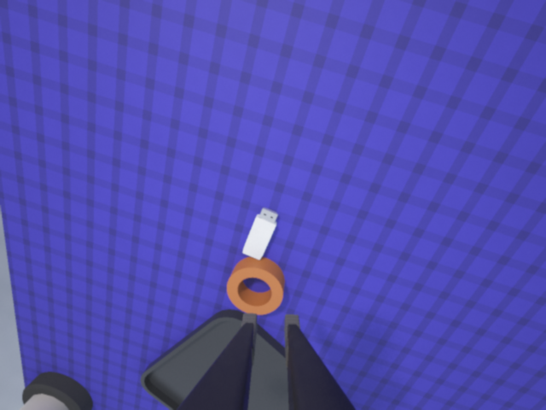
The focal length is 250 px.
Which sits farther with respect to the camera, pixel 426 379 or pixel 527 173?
pixel 426 379

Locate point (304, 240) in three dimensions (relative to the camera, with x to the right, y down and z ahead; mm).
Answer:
(28, 32, 225)

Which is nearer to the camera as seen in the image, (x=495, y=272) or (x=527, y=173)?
(x=527, y=173)

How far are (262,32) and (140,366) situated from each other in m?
0.388

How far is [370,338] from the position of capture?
0.829 ft

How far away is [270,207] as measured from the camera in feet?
0.717

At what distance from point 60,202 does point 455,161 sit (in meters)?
0.352

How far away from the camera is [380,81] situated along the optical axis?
0.175 metres

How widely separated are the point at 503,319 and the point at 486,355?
44mm

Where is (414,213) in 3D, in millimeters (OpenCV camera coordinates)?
(115, 7, 203)

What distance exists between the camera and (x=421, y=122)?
180 mm

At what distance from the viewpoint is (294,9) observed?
0.550 feet

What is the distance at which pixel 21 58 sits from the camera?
0.203m

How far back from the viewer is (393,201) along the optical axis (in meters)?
0.202

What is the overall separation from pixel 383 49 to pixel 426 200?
0.377 ft

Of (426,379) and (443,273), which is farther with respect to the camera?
(426,379)

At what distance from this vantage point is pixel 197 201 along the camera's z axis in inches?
8.90
